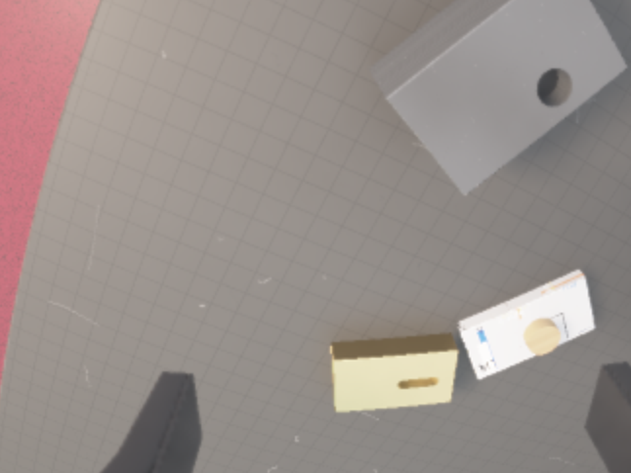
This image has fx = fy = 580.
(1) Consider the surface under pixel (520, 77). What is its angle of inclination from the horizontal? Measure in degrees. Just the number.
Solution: 0
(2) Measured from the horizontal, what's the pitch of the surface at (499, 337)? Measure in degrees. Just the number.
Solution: 0
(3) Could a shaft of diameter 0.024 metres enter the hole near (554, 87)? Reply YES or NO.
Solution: NO
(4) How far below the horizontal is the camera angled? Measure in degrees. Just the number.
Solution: 61
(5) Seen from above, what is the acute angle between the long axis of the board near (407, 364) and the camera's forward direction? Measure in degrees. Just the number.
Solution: 88
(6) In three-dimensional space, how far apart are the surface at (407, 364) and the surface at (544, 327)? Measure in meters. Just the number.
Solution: 0.076
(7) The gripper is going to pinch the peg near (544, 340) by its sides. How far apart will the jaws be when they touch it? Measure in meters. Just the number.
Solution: 0.020
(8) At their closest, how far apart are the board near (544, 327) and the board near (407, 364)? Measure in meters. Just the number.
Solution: 0.005
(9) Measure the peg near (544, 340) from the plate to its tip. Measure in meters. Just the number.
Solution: 0.008
